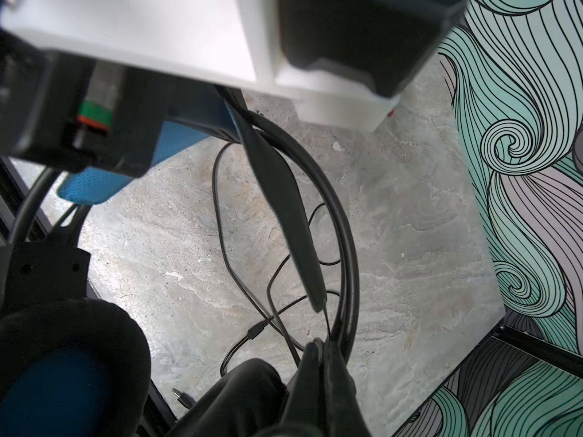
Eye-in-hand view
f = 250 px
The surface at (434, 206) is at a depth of 50.7 centimetres.
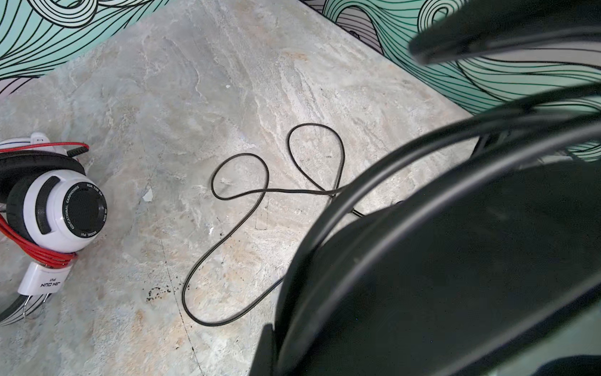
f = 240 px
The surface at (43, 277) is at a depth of 24.7 centimetres.
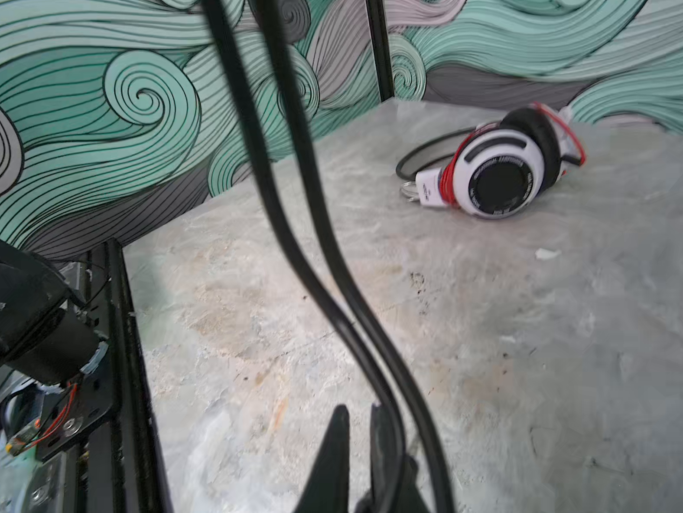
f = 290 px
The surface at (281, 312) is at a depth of 35.2 centimetres.
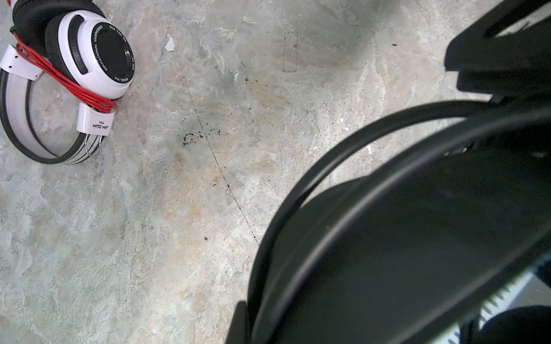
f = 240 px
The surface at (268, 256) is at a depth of 8.1 centimetres.
